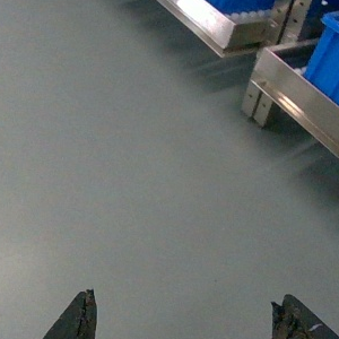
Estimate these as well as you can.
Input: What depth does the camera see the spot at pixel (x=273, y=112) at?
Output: about 1.510m
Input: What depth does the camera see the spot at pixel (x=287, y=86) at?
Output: about 1.176m
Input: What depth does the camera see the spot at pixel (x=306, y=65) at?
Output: about 1.234m
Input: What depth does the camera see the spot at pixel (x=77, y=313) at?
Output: about 0.088m
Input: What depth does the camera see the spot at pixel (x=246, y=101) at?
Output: about 1.553m
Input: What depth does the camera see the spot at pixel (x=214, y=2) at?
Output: about 1.344m
